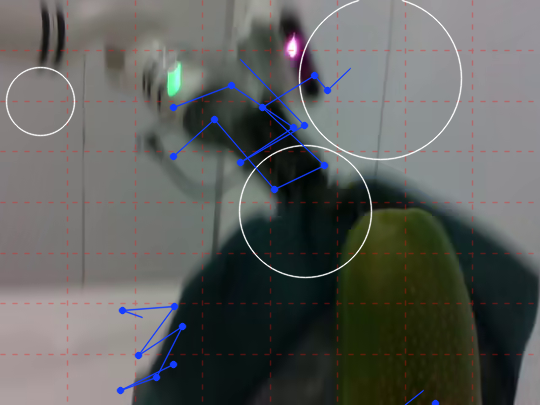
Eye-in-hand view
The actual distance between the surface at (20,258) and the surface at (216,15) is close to 0.89 m.
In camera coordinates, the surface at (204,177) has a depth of 1.54 m.
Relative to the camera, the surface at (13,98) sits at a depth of 1.38 m.
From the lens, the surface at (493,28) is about 0.52 m away.
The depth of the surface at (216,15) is 1.48 m.
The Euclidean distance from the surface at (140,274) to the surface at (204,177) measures 0.35 m.
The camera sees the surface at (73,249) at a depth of 1.49 m.
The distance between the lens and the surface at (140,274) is 1.54 m.
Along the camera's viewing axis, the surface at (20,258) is 1.46 m out.
